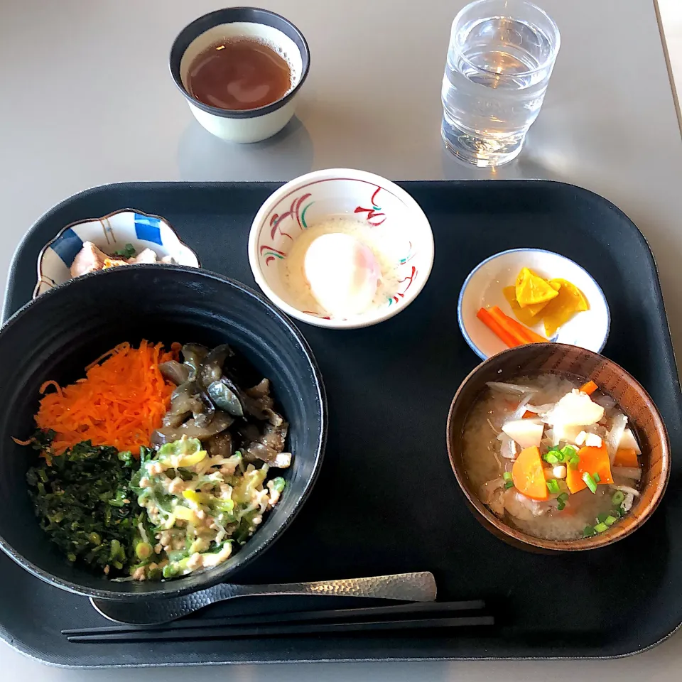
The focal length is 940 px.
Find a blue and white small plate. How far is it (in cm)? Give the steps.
Position in the image: (109, 243)
Endpoints: (38, 257), (174, 231)
Apparent size = √((174 − 38)² + (257 − 231)²) = 138 px
Actual size ≈ 8.0 cm
Depth = focal length × actual size ÷ apparent size = 940 × 8.0 ÷ 138 = 54.5 cm
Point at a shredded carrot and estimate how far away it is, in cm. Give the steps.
Position in the image: (111, 401)
Endpoints: (44, 429), (176, 356)
Apparent size = √((176 − 44)² + (429 − 356)²) = 151 px
Actual size ≈ 8.2 cm
Depth = focal length × actual size ÷ apparent size = 940 × 8.2 ÷ 151 = 51.0 cm
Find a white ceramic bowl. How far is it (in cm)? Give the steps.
Position in the image: (334, 202)
Endpoints: (250, 232), (432, 242)
Apparent size = √((432 − 250)² + (242 − 232)²) = 182 px
Actual size ≈ 10.9 cm
Depth = focal length × actual size ÷ apparent size = 940 × 10.9 ÷ 182 = 56.3 cm
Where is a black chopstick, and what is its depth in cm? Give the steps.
Position in the image: (287, 629)
Endpoints: (70, 640), (493, 619)
Apparent size = √((493 − 70)² + (640 − 619)²) = 424 px
Actual size ≈ 22.0 cm
Depth = focal length × actual size ÷ apparent size = 940 × 22.0 ÷ 424 = 48.8 cm
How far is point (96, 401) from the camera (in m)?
0.51
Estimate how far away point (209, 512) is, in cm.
48.2
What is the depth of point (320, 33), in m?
0.69
